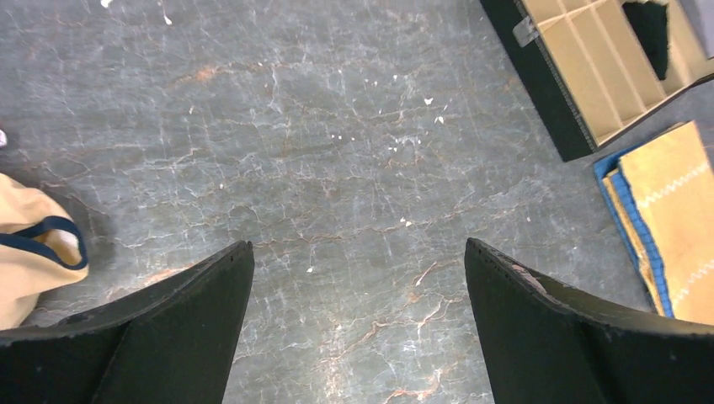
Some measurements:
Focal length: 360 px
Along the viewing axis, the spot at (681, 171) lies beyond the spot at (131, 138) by 23.5 centimetres.
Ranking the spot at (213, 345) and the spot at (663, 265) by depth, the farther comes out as the spot at (663, 265).
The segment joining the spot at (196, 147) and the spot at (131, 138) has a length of 4.9 centimetres.
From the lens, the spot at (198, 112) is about 31.8 centimetres away.
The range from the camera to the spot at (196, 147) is 31.2 centimetres.
